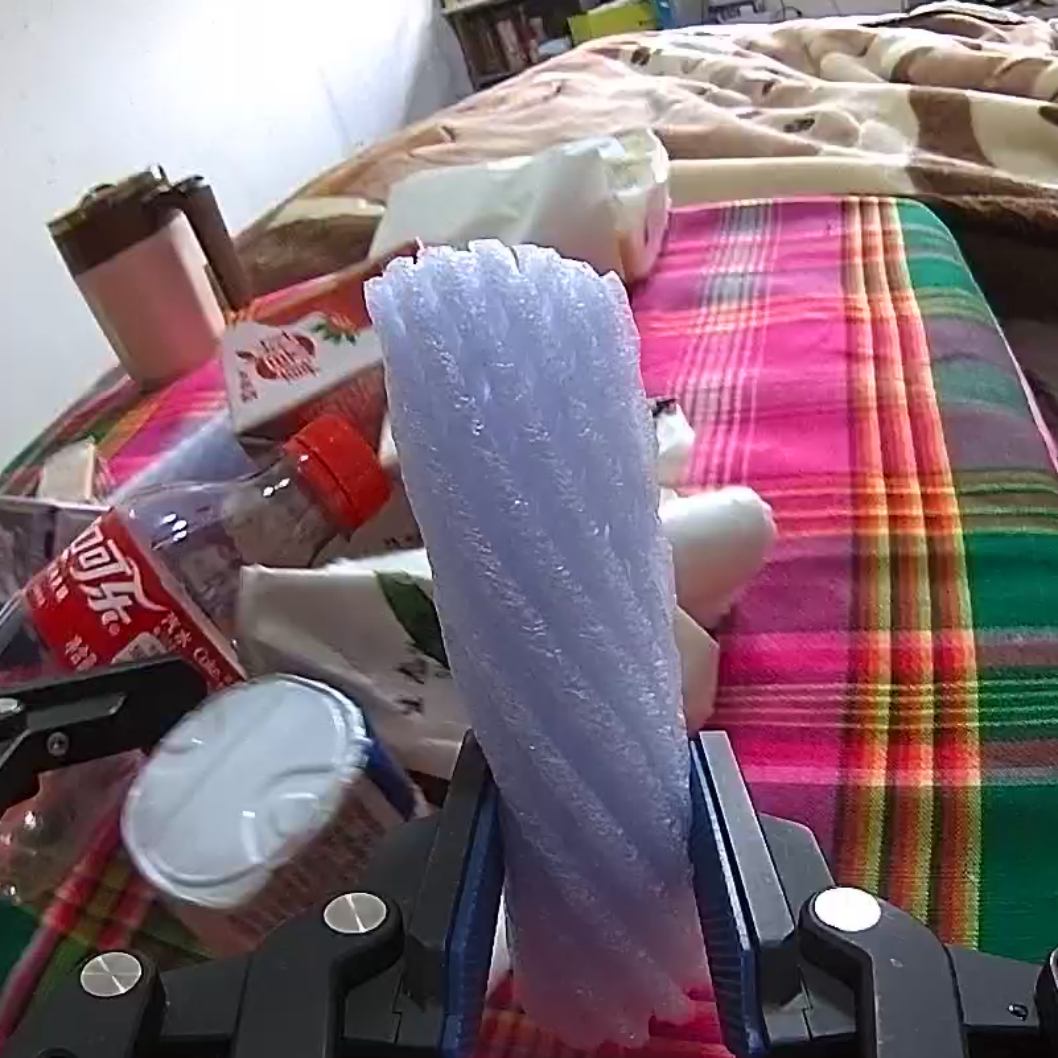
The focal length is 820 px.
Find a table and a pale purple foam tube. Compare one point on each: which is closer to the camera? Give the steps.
Table: at (867, 525), depth ≈ 21.3 cm
Pale purple foam tube: at (538, 632), depth ≈ 9.7 cm
Comparison: 9.7 < 21.3
Closer: pale purple foam tube
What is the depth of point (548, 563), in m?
0.10
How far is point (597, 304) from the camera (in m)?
0.10
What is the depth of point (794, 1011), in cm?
6.8
